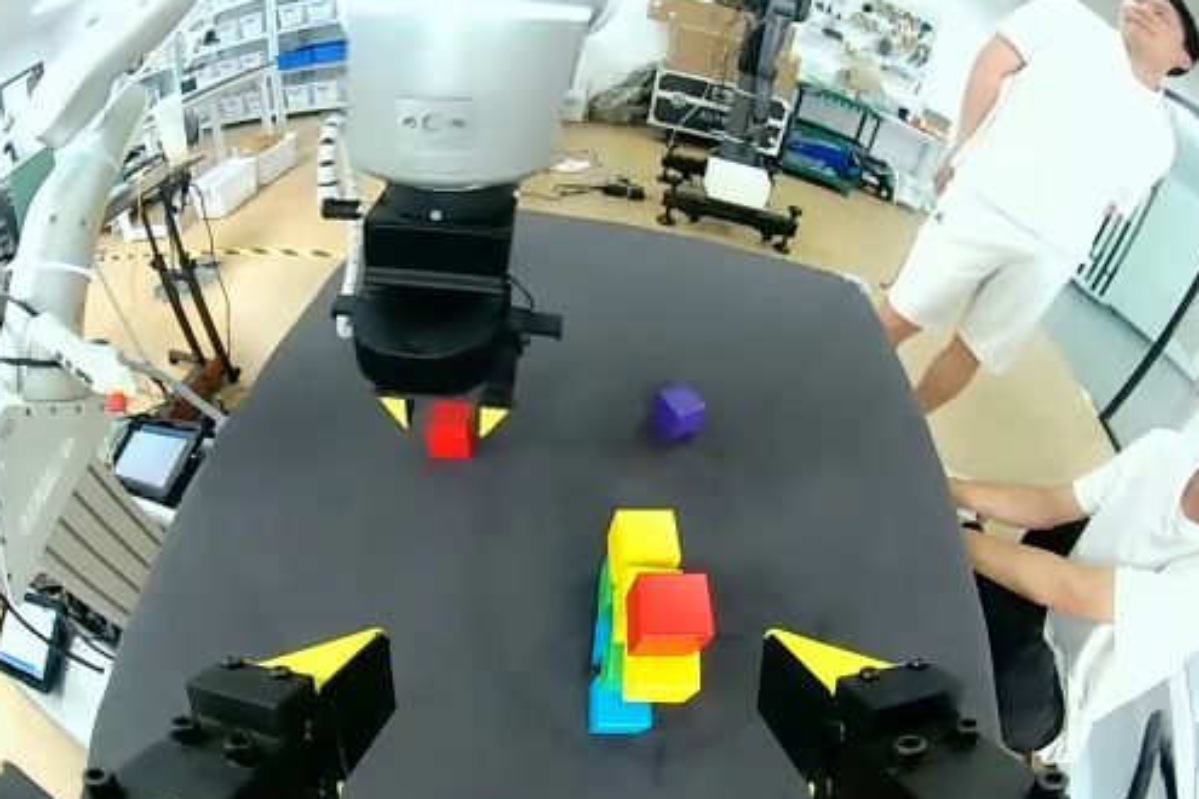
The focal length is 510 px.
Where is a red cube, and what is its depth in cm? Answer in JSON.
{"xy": [667, 604], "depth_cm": 20.2}
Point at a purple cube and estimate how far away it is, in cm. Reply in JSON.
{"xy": [679, 410], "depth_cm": 39.5}
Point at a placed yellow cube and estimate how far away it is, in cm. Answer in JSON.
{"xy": [652, 676], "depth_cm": 21.3}
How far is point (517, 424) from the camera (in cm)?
40.2
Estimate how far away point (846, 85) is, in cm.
272.7
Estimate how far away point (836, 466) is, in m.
0.414
